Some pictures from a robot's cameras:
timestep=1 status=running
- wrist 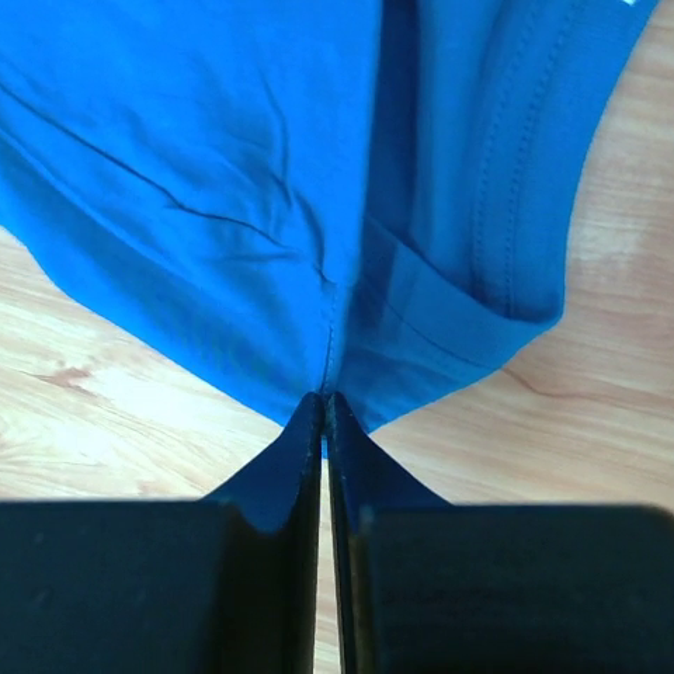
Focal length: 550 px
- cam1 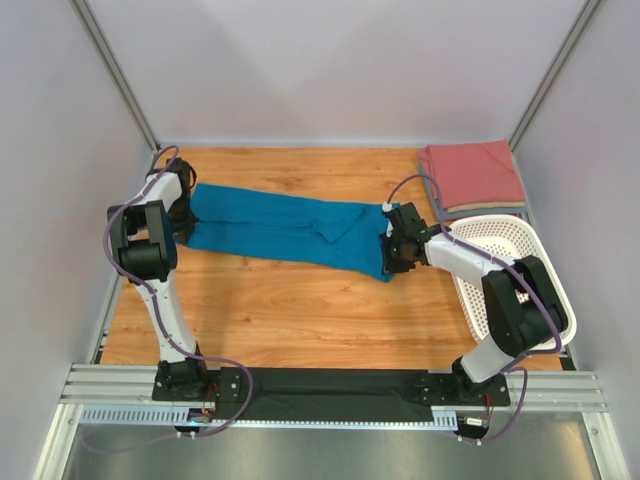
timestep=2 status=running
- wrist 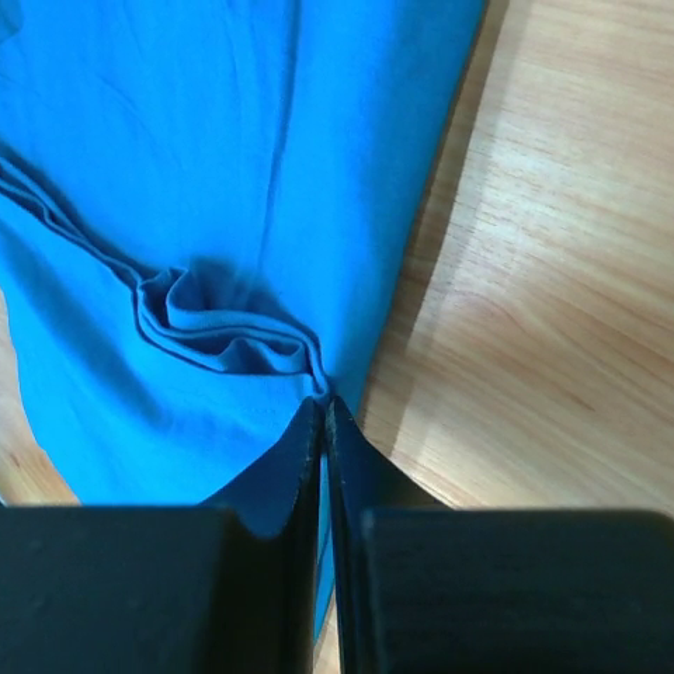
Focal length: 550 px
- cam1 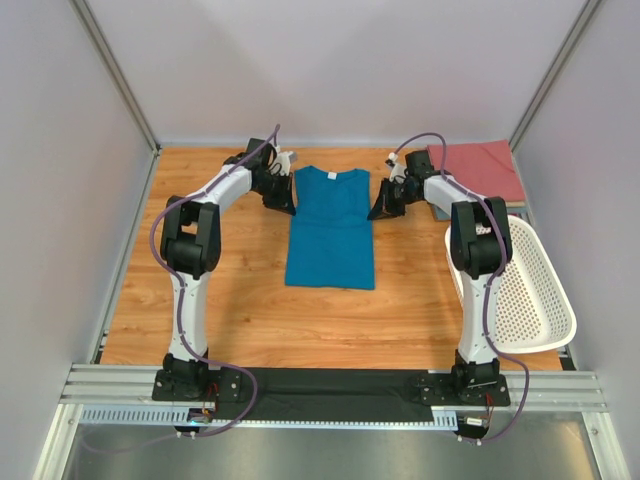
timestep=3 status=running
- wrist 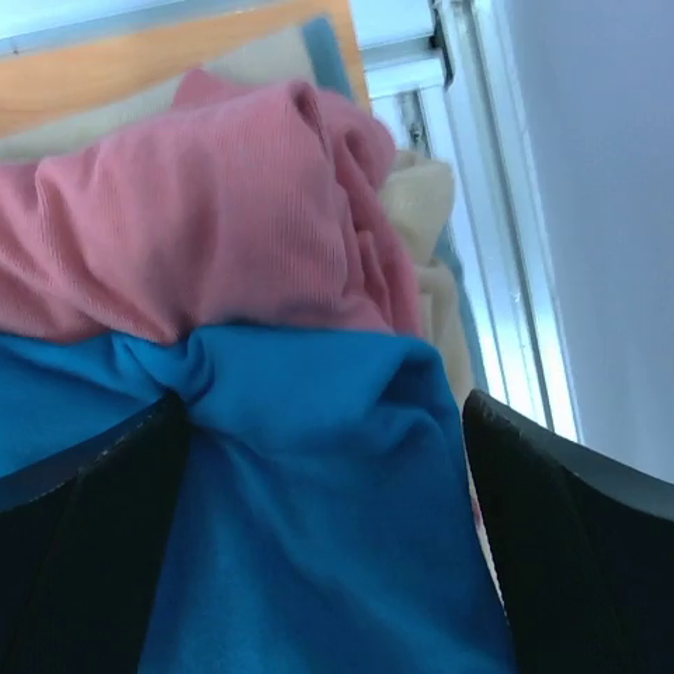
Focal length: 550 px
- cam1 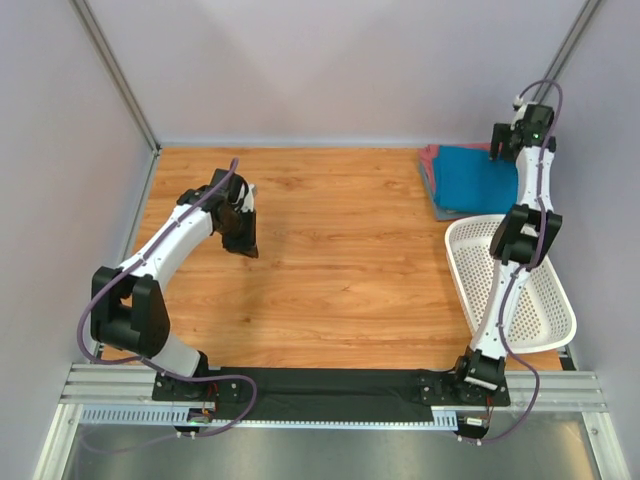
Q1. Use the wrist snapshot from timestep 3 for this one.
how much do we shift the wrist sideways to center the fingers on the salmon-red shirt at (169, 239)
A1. 1.2 in left, approximately.

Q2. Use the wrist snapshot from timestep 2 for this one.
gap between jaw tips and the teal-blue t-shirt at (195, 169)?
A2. My estimate: 3.2 in.

